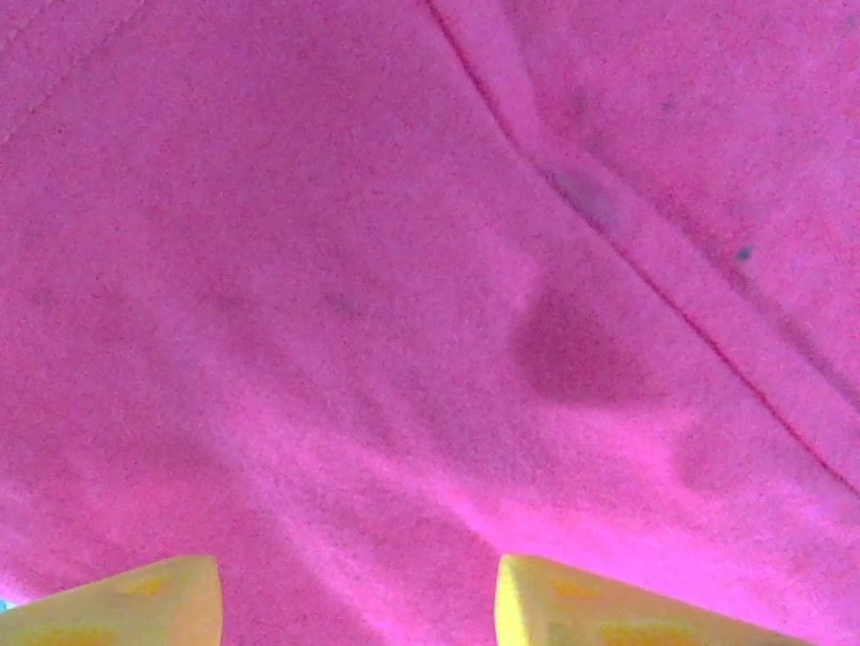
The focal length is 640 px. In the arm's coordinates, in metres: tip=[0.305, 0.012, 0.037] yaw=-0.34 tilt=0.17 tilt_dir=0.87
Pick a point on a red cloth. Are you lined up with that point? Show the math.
Red cloth: pixel (357, 278)
Going straight down, the gripper lands at: (349, 509)
Offset right in the picture: about 0.002 m
Offset up in the picture: about 0.043 m
Picture right, in the arm's axes = (cos(yaw), sin(yaw)) = (cos(-0.34), sin(-0.34)) = (0.943, -0.333)
Picture up, in the arm's axes = (-sin(yaw), cos(yaw)) = (0.333, 0.943)
Move = offset right * picture right + offset up * picture up = 0.002 * (0.943, -0.333) + 0.043 * (0.333, 0.943) = (0.016, 0.040) m
Goal = tip + move = (0.305, 0.012) + (0.016, 0.040) = (0.321, 0.052) m
Length of the move = sqrt(0.016^2 + 0.040^2) = 0.043 m
Lined up (within 0.02 m)? 0.043 >= 0.02, so no
